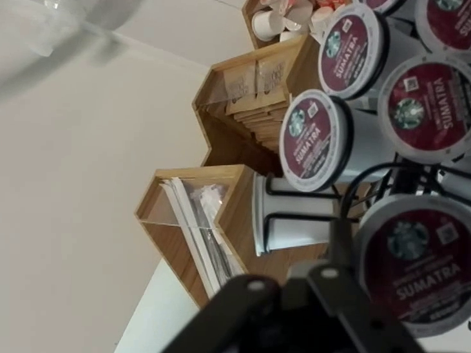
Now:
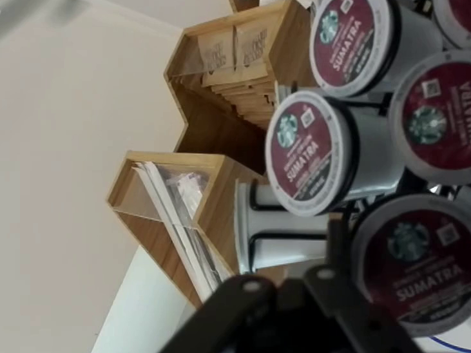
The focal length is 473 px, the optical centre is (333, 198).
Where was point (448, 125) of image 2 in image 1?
[425, 113]
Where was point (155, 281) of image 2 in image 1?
[174, 294]
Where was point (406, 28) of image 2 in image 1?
[394, 41]
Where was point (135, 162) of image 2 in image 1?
[162, 179]
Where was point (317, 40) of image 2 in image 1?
[324, 56]
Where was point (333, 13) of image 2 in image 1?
[336, 33]
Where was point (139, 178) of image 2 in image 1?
[165, 193]
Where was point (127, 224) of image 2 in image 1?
[151, 236]
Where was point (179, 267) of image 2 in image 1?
[196, 279]
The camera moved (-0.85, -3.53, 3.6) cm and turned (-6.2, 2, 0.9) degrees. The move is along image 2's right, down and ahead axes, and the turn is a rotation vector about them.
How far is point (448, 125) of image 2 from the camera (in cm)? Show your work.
Match in image 1: (425, 113)
Lens distortion: small
Corrected for the turn = (425, 113) rotated by (6.2, -2, -0.9) degrees = (408, 58)
Disparity in y = 58 - 125 = -67 px
Pixels from centre = 58 - 198 = -140 px
Depth = (focal length × move down - pixels from centre × move ahead) / disparity = (473 × (-3.53) - (-140) × 3.6) / (-67) = (-1669.69 - (-504)) / (-67) = -1165.69 / (-67) = 17.4 cm
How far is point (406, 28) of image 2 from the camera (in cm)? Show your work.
Match in image 1: (394, 41)
Lens distortion: small
Corrected for the turn = (394, 41) rotated by (6.2, -2, -0.9) degrees = (377, -18)
Disparity in y = -18 - 28 = -46 px
Pixels from centre = -18 - 198 = -216 px
Depth = (focal length × move down - pixels from centre × move ahead) / disparity = (473 × (-3.53) - (-216) × 3.6) / (-46) = (-1669.69 - (-777.6)) / (-46) = -892.09 / (-46) = 19.4 cm
